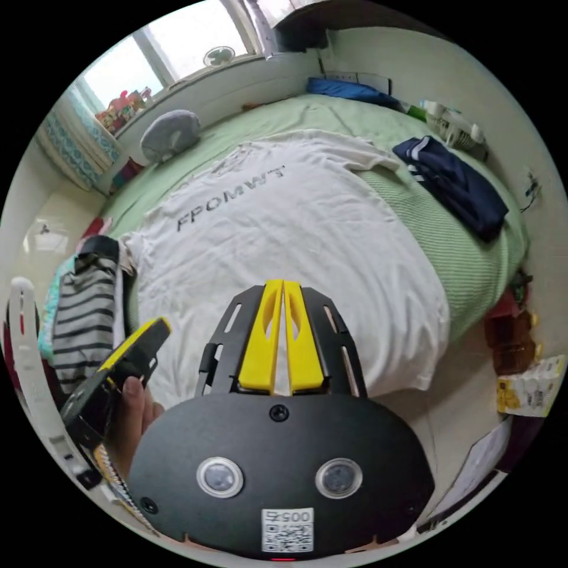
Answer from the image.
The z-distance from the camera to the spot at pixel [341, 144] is 30 centimetres.
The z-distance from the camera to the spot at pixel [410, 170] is 25 centimetres.
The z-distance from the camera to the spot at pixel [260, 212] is 29 centimetres.
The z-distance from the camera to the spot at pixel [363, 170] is 27 centimetres.
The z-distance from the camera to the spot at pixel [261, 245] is 27 centimetres.
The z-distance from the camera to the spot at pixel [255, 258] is 27 centimetres.
